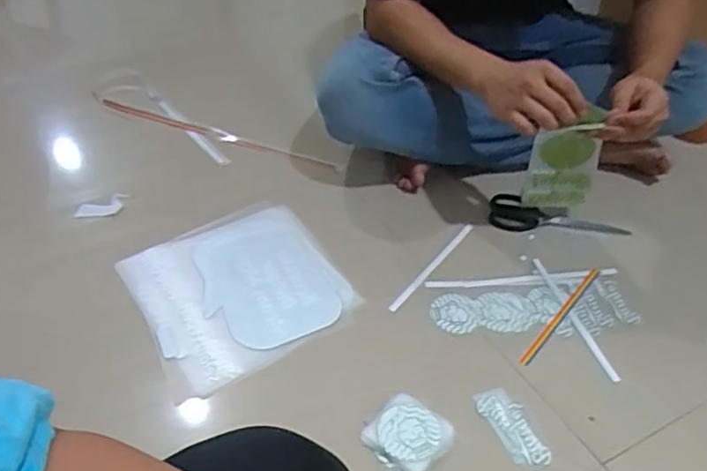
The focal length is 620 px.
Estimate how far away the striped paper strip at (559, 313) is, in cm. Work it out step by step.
Edges: (597, 269), (520, 365)
Actual size: about 16.3 cm
Apparent size = sqrt((597 - 520)^2 + (365 - 269)^2) = 123 px
Depth = focal length * actual size / apparent size = 620 * 16.3 / 123 = 82.2 cm
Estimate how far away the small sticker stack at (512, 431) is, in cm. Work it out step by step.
Edges: (486, 391), (542, 465)
Actual size: about 10.6 cm
Apparent size = sqrt((542 - 486)^2 + (465 - 391)^2) = 93 px
Depth = focal length * actual size / apparent size = 620 * 10.6 / 93 = 70.7 cm
